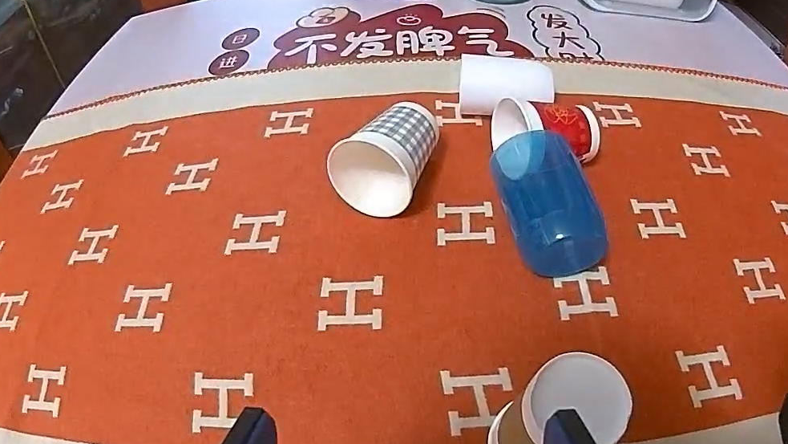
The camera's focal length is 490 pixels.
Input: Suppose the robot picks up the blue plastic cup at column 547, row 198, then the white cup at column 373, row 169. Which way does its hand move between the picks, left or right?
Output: Left
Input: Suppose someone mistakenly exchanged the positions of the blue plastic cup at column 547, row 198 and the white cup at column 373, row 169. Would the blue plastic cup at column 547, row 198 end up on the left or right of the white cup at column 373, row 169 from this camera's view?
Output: Left
